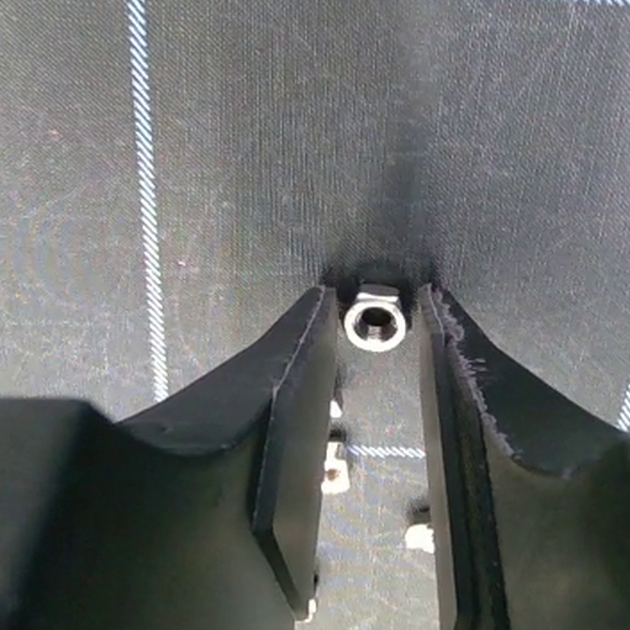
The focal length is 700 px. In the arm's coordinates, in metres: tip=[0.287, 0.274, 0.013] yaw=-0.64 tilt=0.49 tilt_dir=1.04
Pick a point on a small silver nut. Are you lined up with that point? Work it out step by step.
Small silver nut: pixel (375, 318)
Where the gripper would land: (375, 310)
Error right in the image ≈ 0.000 m
Error up in the image ≈ -0.003 m
Image right, in the arm's axes = (cos(yaw), sin(yaw)) = (cos(-0.64), sin(-0.64)) = (0.802, -0.597)
Image up, in the arm's axes = (-sin(yaw), cos(yaw)) = (0.597, 0.802)
Move = error right × image right + error up × image up = 0.000 × (0.802, -0.597) + (-0.003) × (0.597, 0.802) = (-0.002, -0.002) m
New position = tip + move = (0.287, 0.274) + (-0.002, -0.002) = (0.285, 0.272) m
Distance to move = √((-0.002)² + (-0.002)²) = 0.003 m
Lined up (within 0.02 m)? 0.003 < 0.02, so yes
